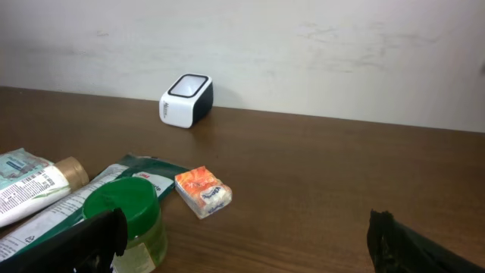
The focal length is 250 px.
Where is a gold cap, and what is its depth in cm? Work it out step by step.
Position in the image: (70, 166)
Opposite edges: (64, 159), (81, 186)
Span in pixels = sqrt((81 - 64)^2 + (186 - 159)^2) = 32 px
True span ≈ 4.6 cm
Distance = focal length * true span / span in pixels = 250 * 4.6 / 32 = 35.9 cm
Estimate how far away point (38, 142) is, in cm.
49.2
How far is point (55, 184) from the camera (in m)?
0.325
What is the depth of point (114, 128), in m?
0.548
